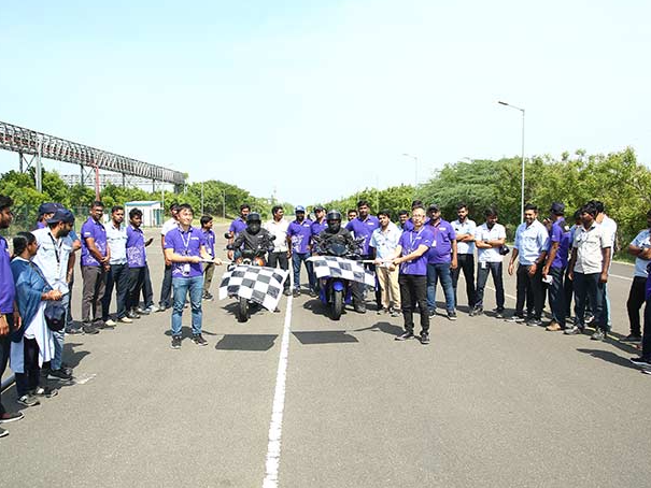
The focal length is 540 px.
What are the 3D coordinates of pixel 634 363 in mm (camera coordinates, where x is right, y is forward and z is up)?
(3822, 6615, -1486)

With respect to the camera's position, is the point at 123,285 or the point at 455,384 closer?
the point at 455,384

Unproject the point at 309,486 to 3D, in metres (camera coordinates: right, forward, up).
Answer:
(-0.11, 3.57, -1.61)

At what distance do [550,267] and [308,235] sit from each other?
5.80 m

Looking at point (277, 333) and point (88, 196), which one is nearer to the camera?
point (277, 333)

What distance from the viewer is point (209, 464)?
12.7ft

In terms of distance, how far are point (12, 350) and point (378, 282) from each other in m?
7.23

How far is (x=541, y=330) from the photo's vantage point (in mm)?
8765

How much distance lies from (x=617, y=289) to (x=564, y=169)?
68.3 feet

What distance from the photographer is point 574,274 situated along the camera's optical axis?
8.49 meters

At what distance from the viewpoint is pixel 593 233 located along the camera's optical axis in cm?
813

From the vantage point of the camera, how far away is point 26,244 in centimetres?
532

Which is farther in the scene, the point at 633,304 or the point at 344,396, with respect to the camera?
the point at 633,304

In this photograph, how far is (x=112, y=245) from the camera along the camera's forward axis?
9355mm

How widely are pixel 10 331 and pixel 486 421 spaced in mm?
4238

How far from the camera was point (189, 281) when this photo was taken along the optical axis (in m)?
7.52

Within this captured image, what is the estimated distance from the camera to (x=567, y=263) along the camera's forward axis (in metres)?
8.86

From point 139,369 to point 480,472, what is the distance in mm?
4216

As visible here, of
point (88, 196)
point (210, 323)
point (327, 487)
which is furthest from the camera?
point (88, 196)

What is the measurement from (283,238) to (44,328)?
24.4 ft

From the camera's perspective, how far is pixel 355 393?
545 centimetres

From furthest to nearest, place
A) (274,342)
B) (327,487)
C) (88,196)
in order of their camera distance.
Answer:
(88,196), (274,342), (327,487)

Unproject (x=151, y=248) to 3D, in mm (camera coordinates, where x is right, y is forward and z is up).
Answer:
(-10248, 32259, -304)
